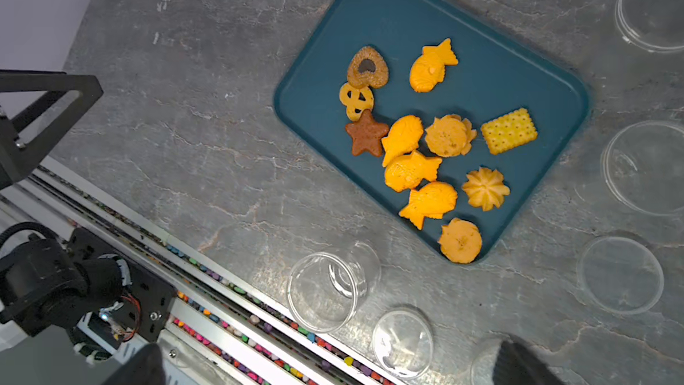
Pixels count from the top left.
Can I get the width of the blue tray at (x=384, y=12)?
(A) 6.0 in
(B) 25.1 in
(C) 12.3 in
C
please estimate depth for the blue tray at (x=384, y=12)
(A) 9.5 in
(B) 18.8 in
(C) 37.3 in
B
